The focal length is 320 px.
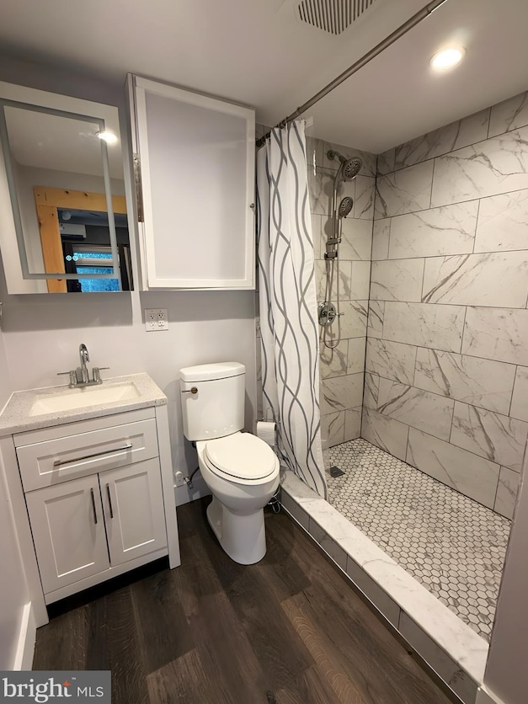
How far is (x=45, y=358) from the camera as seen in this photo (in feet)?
5.04

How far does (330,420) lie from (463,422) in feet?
3.00

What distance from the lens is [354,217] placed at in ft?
7.66

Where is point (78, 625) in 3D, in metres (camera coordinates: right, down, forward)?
(-0.78, 1.14, 1.32)

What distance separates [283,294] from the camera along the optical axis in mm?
1799

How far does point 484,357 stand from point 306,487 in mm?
1319

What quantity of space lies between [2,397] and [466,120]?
9.04ft

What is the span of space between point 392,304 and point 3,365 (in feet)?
7.74

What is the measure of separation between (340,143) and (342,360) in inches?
61.3

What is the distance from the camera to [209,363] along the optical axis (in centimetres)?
199

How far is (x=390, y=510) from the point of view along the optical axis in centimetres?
191

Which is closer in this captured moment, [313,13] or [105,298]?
[313,13]

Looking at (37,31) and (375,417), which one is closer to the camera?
(37,31)

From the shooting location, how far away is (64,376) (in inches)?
62.6

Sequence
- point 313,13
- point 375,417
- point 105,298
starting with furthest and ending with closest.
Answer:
point 375,417
point 105,298
point 313,13

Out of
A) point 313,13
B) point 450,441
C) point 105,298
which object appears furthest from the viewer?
point 450,441

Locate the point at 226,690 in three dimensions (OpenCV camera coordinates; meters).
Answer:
(-0.13, 1.19, 1.12)

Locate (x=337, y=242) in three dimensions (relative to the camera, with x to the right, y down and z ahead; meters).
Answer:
(0.51, -0.76, 2.19)

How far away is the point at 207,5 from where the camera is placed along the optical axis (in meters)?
1.07

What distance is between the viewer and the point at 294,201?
1653mm

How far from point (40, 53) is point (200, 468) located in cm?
196

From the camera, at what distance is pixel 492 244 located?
176 centimetres
